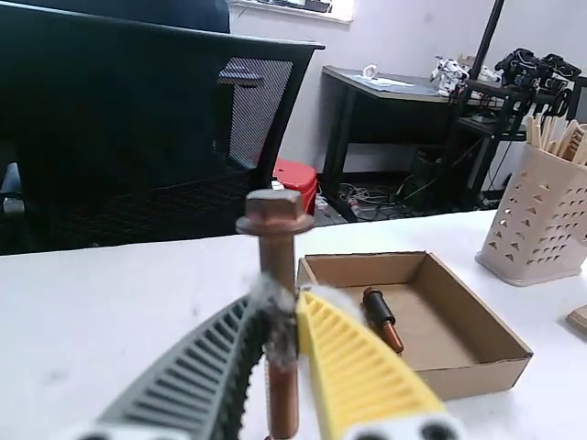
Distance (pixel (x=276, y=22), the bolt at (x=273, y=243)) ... 2.229 metres
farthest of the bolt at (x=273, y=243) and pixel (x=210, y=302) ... pixel (x=210, y=302)
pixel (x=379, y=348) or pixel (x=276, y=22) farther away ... pixel (x=276, y=22)
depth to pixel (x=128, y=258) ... 0.455 metres
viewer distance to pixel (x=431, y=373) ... 0.303 metres
